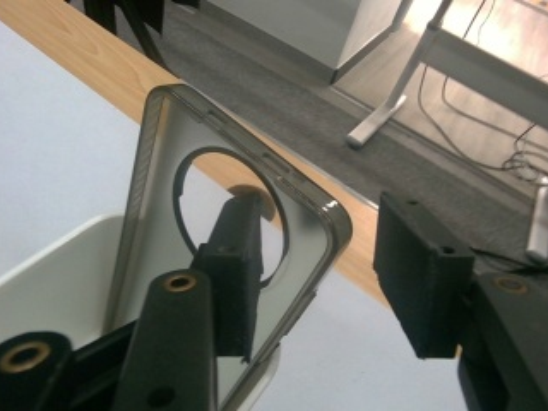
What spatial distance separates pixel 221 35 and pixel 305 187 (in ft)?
5.88

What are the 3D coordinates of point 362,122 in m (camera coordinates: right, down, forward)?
(0.367, -0.345, 1.534)

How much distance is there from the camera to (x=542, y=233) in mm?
1304

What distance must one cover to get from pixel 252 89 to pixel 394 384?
1402 millimetres

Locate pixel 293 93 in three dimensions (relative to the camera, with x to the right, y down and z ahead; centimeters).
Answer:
(8.3, -46.9, 155.1)

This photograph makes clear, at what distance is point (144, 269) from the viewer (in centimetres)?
16.6

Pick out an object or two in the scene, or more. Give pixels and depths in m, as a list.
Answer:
- case (158, 172): 0.139 m

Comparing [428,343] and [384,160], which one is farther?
[384,160]

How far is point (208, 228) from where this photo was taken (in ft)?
0.94

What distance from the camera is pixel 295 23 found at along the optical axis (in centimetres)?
157.1

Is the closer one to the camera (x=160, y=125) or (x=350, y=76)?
(x=160, y=125)

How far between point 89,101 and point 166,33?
1.46 meters

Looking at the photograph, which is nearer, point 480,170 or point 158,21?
point 158,21

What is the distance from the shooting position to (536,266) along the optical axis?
49.10 inches

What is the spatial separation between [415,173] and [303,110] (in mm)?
502

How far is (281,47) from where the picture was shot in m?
1.67

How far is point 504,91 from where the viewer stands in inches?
52.84

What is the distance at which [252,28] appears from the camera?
1685mm
